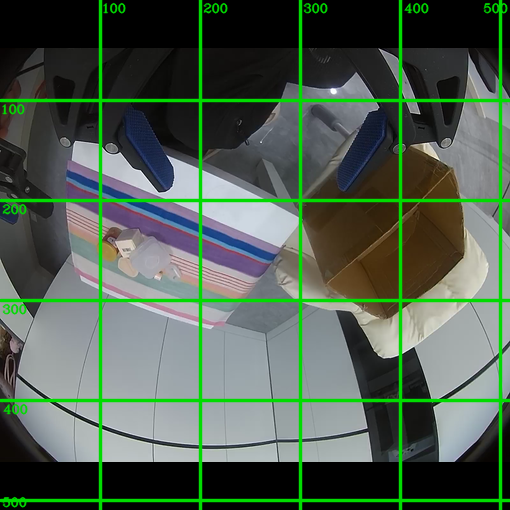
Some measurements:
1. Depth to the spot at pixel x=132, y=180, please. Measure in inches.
12.7
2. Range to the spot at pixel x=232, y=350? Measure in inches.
54.7
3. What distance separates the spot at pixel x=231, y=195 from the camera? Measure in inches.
14.5
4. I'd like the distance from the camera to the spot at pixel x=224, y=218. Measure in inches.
15.7
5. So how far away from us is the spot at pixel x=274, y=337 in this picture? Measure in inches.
62.7
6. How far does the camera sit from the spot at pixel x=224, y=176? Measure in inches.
14.0
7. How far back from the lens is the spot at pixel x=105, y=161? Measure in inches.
11.2
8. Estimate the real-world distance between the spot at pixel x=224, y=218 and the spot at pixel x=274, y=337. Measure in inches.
58.8
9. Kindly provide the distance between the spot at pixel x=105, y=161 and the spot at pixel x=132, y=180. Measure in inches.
3.1
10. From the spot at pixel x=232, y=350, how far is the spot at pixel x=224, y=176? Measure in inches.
55.7
